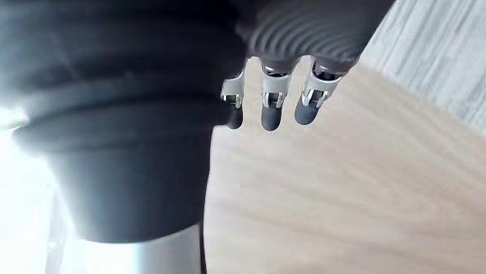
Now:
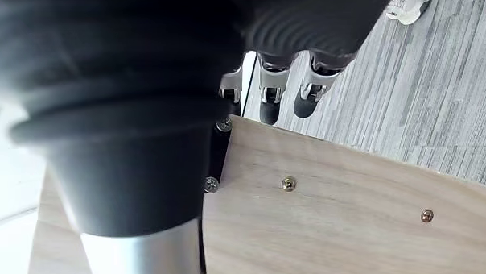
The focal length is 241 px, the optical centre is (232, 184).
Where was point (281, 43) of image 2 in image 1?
on the gripper
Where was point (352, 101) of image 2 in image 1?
hidden
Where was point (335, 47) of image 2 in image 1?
on the gripper
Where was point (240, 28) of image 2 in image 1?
on the gripper
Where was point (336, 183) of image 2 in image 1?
hidden
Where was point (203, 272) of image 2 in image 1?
on the gripper
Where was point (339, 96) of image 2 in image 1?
hidden
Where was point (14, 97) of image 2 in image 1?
on the gripper
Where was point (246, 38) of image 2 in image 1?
on the gripper
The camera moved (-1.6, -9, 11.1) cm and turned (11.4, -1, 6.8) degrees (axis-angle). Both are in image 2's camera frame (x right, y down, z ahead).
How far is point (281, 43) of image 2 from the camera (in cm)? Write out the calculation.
In image 1: it moves with the camera, so can't triangulate
Depth by eye ≈ 7.5 cm
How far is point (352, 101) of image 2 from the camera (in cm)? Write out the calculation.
In image 1: hidden, so can't triangulate
Depth by eye ≈ 132.9 cm
